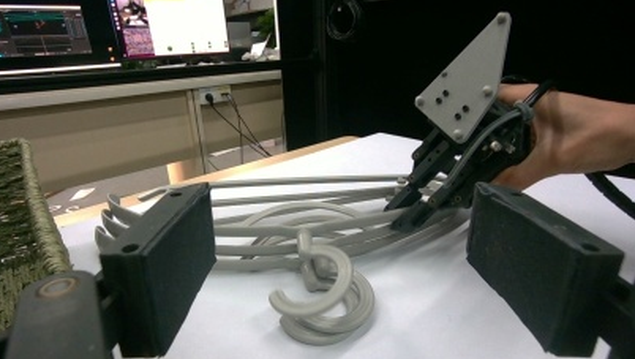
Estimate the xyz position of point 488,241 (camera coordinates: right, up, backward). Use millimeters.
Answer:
(47, -17, -94)

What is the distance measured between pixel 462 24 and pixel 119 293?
3.844 ft

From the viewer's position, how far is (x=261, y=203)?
1.345 ft

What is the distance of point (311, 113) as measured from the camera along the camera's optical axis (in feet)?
5.322

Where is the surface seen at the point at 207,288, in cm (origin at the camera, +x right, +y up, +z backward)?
(-9.4, -9.3, -29.2)

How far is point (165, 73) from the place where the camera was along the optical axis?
3.585ft

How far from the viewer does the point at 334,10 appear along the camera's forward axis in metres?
1.351

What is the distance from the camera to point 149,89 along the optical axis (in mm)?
1457

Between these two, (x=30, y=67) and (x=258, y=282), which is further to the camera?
(x=30, y=67)

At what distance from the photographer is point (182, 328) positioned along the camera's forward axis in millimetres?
250

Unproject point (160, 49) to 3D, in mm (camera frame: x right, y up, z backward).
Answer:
(-920, 758, -1980)

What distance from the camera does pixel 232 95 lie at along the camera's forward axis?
68.00 inches

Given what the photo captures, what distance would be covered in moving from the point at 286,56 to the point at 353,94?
1.118 ft

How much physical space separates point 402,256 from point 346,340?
11.5cm

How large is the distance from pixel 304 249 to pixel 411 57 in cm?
108.3

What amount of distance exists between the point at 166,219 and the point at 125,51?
2169mm

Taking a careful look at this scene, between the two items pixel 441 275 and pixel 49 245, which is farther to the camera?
pixel 441 275

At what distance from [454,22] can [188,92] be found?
115.0cm

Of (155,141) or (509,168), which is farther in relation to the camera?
(155,141)

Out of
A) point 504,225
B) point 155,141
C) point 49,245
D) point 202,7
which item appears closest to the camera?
point 504,225

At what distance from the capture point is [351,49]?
1.423 m

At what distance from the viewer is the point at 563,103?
25.0 cm

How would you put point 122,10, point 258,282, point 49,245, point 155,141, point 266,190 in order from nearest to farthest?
1. point 49,245
2. point 258,282
3. point 266,190
4. point 155,141
5. point 122,10
